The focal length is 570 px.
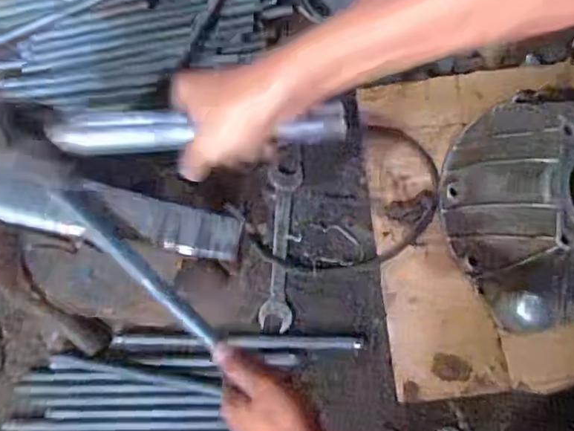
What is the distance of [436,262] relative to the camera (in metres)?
0.799

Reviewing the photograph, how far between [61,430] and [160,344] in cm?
16.7

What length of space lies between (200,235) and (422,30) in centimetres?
26.1

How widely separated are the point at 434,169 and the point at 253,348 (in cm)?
35.5

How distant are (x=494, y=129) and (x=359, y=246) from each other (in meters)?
0.243

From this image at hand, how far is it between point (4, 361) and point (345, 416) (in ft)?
1.537

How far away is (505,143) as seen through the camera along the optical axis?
0.699m

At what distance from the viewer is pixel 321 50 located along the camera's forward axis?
360 mm

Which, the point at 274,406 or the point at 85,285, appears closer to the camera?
the point at 274,406

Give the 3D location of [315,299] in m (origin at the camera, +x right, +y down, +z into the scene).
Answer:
(0.041, 0.114, 0.801)

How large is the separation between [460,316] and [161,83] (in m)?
0.527

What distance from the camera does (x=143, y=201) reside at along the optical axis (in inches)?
19.73

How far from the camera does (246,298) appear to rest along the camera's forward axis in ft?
2.596

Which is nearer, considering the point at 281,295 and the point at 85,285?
the point at 85,285

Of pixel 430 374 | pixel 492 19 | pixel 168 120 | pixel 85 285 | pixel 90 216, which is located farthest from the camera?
pixel 430 374

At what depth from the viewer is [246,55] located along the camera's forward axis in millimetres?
818

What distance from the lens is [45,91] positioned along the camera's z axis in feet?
2.643

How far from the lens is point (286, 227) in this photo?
81.9cm

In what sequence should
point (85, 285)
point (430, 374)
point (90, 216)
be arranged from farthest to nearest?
point (430, 374), point (85, 285), point (90, 216)

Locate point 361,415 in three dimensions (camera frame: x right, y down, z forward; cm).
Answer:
(10.3, 26.6, 79.1)

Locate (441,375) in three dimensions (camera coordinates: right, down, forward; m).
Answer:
(0.208, 0.212, 0.777)

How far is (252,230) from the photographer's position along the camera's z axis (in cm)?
81.2

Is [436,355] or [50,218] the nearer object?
[50,218]
